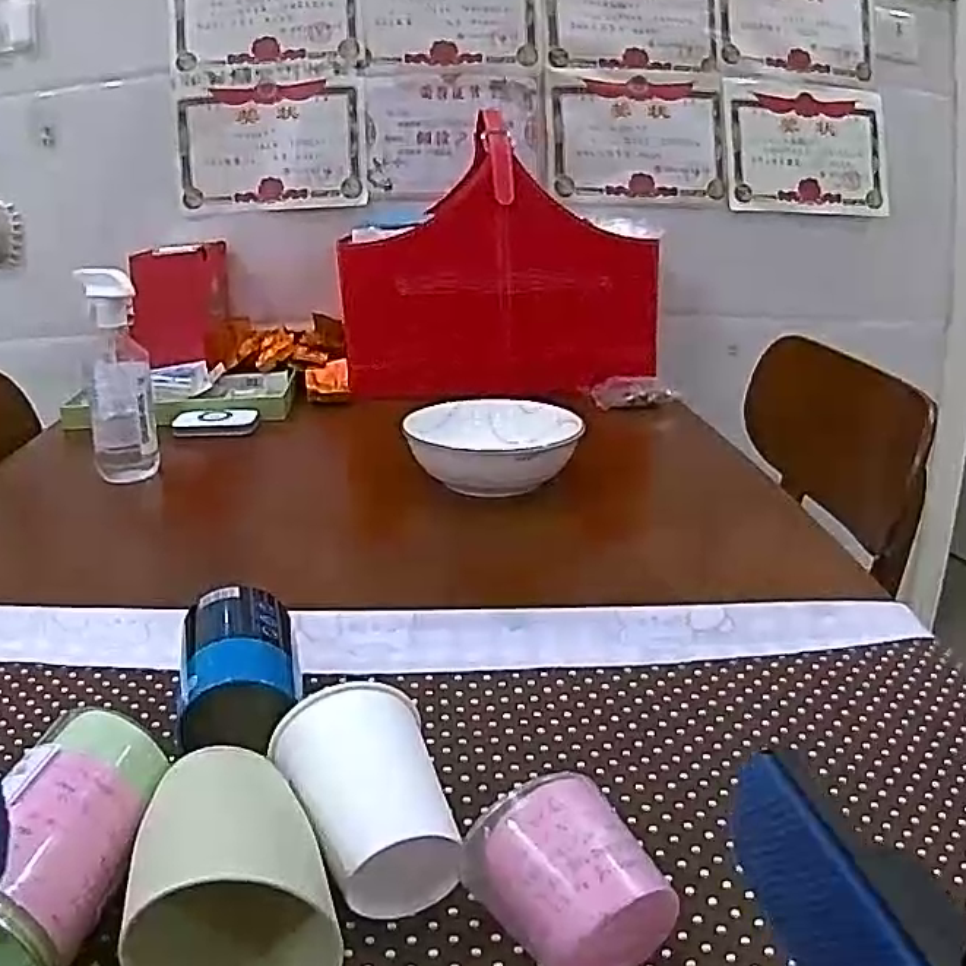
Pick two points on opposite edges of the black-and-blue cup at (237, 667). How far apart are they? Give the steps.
Real span ~ 6.0 cm
Endpoints: (180, 667), (298, 667)
Span in pixels = 298 - 180 = 118 px
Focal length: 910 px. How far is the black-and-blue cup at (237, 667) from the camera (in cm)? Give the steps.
Depth = focal length * real span / span in pixels = 910 * 6.0 / 118 = 46.3 cm
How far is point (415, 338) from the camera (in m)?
1.13
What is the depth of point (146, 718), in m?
0.49
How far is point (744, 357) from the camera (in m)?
1.31
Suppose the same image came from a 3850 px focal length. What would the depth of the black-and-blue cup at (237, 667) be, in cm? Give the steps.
Depth = focal length * real span / span in pixels = 3850 * 6.0 / 118 = 195.8 cm
